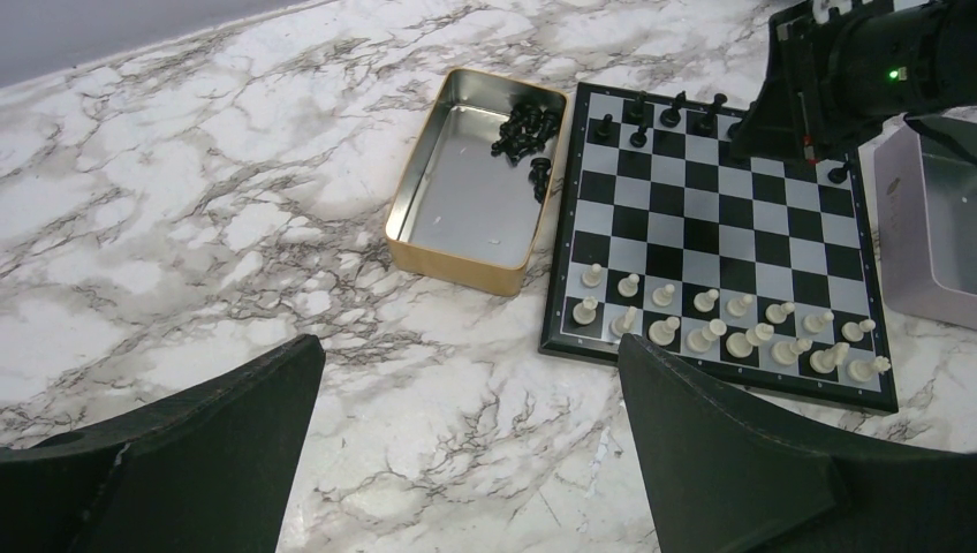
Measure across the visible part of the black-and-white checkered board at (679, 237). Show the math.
Actual size: about 27.9 cm
Opposite edges: (560, 217), (875, 271)
Apparent size = sqrt((875 - 560)^2 + (271 - 217)^2) = 320 px
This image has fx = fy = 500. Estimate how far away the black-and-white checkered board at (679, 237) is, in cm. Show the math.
Depth = focal length * actual size / apparent size = 500 * 27.9 / 320 = 43.6 cm
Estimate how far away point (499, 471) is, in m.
0.367
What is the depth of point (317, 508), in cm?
35.2
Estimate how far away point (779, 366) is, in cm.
39.1
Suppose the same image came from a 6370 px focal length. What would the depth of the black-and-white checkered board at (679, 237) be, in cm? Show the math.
Depth = focal length * actual size / apparent size = 6370 * 27.9 / 320 = 555.4 cm
